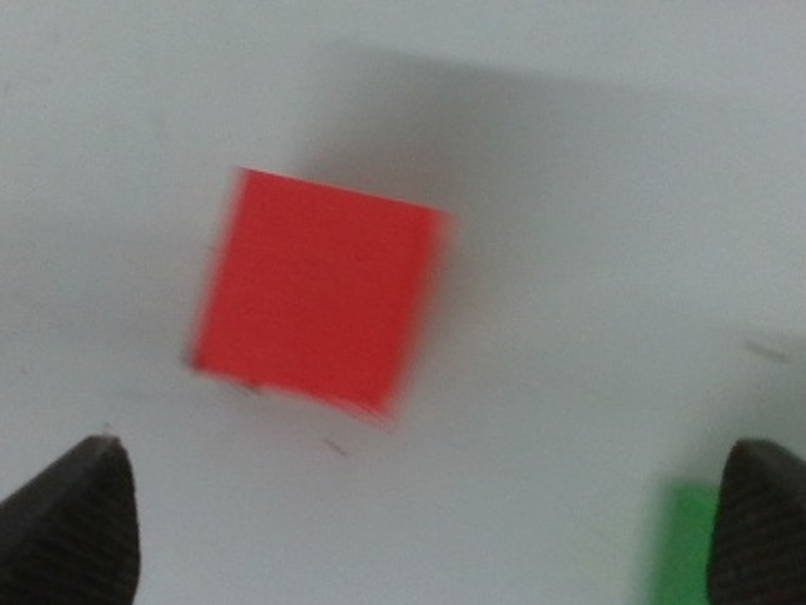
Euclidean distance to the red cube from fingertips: 69mm
